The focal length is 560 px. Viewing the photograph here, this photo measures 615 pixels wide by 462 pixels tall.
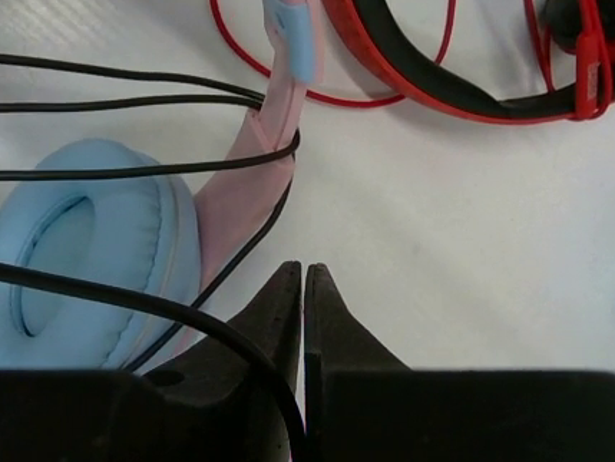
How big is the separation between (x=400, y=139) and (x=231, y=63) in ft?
0.284

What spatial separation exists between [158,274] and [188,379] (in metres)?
0.091

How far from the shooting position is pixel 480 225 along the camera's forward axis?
0.292 meters

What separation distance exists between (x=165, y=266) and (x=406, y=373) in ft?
0.448

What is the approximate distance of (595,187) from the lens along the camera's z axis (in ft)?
1.032

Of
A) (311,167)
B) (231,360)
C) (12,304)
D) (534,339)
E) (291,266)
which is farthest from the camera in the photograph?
(534,339)

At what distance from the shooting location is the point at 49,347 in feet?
0.565

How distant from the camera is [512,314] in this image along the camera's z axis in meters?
0.316

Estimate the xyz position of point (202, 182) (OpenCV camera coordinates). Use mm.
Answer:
(-43, -20, 233)

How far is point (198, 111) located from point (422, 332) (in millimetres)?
161

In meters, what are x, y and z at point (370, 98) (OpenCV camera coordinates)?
(0.028, -0.060, 0.251)

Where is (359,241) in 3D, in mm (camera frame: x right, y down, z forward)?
(25, 5, 268)

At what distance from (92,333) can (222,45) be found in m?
0.122

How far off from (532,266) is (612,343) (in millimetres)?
95

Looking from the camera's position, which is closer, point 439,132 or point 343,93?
point 343,93

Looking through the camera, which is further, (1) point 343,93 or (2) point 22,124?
(1) point 343,93

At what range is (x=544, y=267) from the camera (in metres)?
0.316

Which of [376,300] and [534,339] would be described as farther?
[534,339]

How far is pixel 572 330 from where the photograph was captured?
1.106 feet

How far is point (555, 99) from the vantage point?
24.3 cm

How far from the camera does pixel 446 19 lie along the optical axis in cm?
25.5

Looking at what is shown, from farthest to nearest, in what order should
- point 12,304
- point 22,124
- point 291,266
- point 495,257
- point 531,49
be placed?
point 495,257, point 531,49, point 22,124, point 12,304, point 291,266

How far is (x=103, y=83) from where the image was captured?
212 millimetres
